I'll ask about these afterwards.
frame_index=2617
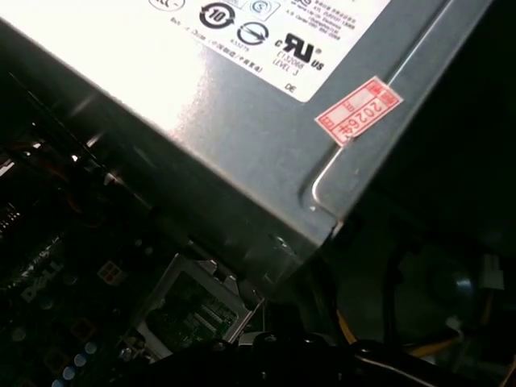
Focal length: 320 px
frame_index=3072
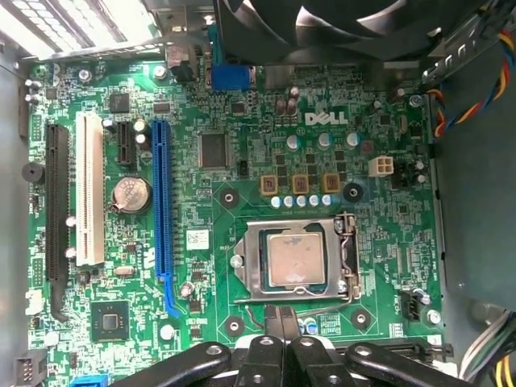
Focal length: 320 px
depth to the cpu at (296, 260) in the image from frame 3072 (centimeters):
18.3
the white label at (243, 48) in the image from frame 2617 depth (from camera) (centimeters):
5.9
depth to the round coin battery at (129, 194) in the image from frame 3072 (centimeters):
18.4
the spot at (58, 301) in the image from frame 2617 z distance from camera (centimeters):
17.5
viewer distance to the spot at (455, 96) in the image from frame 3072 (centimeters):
18.3
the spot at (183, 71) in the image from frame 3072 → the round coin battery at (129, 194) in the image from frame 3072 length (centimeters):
7.8
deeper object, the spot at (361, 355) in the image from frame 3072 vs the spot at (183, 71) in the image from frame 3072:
spot at (183, 71) in the image from frame 3072
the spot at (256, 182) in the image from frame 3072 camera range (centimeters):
19.3
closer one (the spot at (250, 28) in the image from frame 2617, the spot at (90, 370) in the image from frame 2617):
spot at (250, 28) in the image from frame 2617
